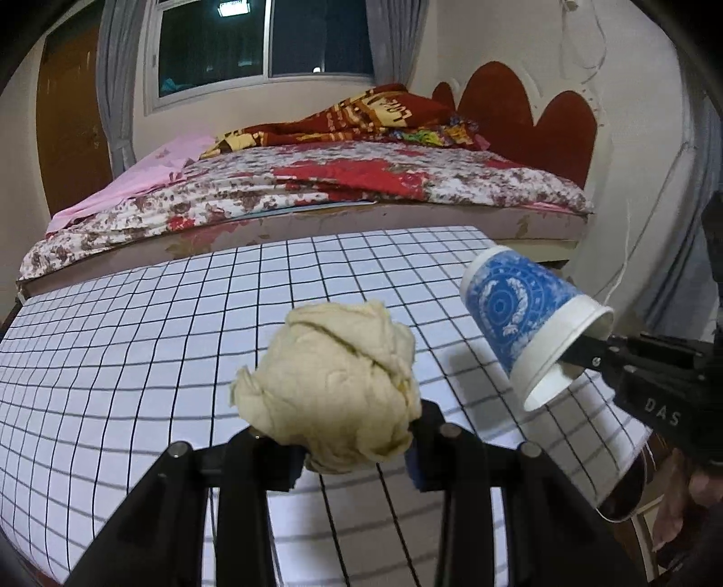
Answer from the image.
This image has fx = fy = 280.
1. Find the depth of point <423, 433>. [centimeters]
About 7.8 cm.
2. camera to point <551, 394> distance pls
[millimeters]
About 142 mm.
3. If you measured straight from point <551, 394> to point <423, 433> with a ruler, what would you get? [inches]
About 5.0 in.
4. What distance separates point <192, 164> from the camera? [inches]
About 34.1 in.
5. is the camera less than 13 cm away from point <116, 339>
No.
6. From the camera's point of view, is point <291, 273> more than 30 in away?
No.
